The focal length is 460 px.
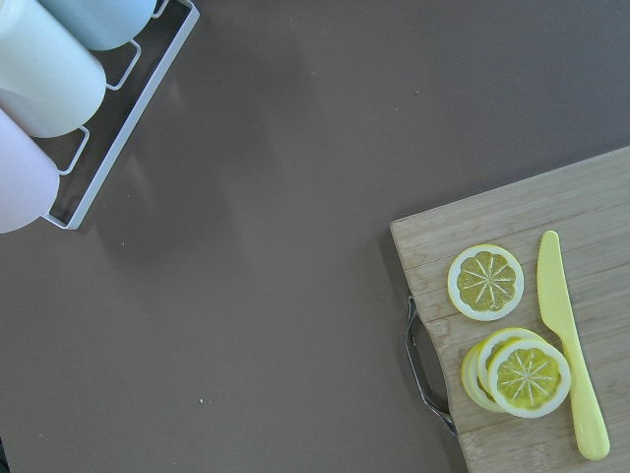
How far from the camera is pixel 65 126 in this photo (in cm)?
31.7

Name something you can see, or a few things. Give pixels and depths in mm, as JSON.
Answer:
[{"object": "yellow knife", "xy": [571, 344], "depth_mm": 344}]

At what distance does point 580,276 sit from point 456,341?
0.107 metres

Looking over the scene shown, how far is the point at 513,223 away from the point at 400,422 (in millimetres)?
184

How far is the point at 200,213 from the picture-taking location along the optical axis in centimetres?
40.0

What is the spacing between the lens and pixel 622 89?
36.9 cm

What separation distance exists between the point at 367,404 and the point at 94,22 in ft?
1.137

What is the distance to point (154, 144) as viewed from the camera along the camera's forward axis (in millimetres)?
408

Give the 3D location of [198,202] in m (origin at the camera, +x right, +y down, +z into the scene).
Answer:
(-0.103, -0.032, 0.401)

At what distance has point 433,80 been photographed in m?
0.386

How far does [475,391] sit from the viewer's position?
1.137ft

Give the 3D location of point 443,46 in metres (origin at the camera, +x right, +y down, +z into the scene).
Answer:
(0.108, -0.162, 0.386)

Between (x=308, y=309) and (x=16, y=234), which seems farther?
(x=16, y=234)

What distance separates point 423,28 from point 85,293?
374 millimetres

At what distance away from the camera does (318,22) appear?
399mm

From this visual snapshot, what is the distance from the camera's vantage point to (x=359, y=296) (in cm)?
38.2

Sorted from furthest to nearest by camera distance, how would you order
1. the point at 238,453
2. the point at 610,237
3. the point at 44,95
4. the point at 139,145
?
the point at 139,145, the point at 238,453, the point at 610,237, the point at 44,95

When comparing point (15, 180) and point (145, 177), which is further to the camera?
point (145, 177)
